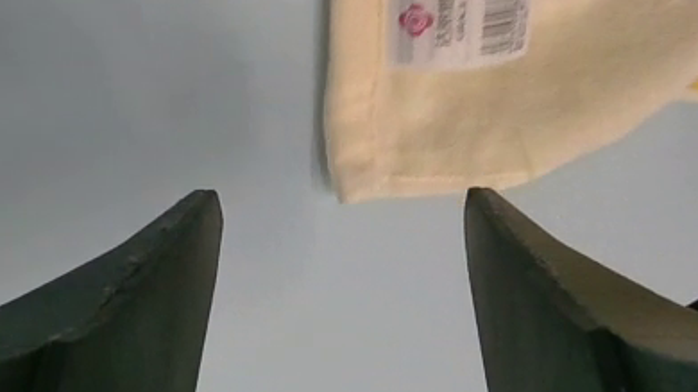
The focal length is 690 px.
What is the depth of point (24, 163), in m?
0.156
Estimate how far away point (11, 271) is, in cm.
15.9
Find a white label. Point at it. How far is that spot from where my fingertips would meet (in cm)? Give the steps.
Where the fingertips would meet: pixel (338, 201), depth ~ 14.9 cm
White label: pixel (464, 13), depth ~ 19.6 cm
Ahead = object depth - fingertip depth = 19.6 - 14.9 = 4.7 cm
Right of the fingertips ~ 3.5 cm
Down from the fingertips ~ -4.8 cm
Distance = sqrt(ahead**2 + right**2 + down**2) = sqrt(4.7**2 + 3.5**2 + (-4.8)**2) = 7.6 cm
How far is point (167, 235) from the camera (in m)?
0.112
